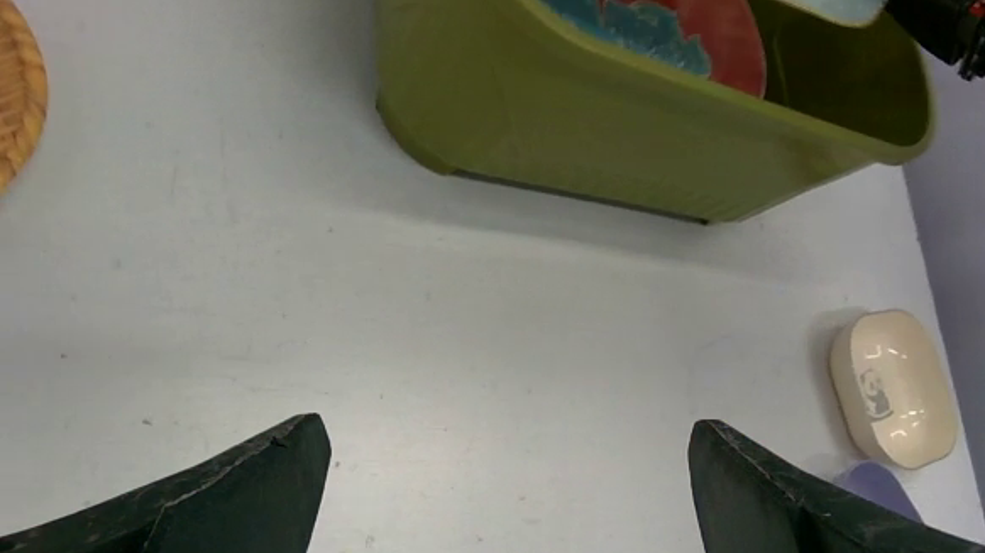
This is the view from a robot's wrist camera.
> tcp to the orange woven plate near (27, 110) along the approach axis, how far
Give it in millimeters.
198 millimeters.
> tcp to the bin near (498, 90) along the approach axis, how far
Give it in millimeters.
240 millimeters.
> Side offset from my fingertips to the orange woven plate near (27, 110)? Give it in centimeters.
Left: 22.8 centimeters.
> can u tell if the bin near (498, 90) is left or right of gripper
Left.
